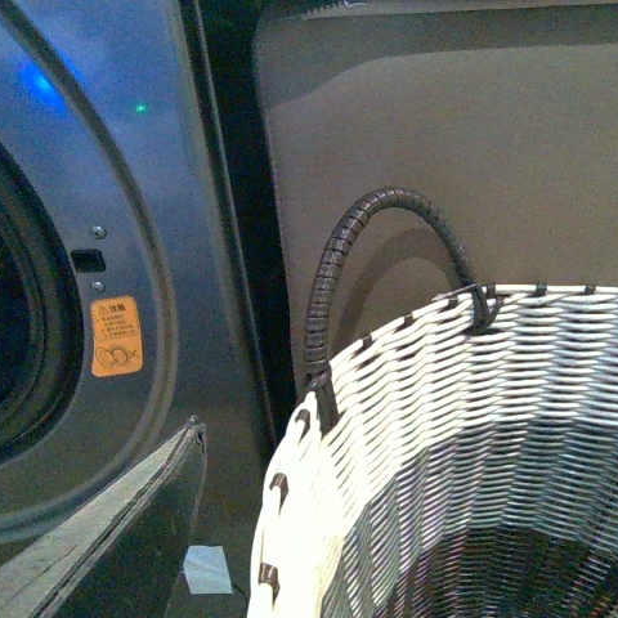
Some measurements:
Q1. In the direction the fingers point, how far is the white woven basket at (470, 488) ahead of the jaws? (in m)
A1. Approximately 0.231 meters.

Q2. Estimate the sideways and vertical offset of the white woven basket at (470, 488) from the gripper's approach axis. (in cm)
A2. Aligning the claw with the white woven basket at (470, 488) in the end effector's frame takes 8.3 centimeters to the right and 27.9 centimeters down.

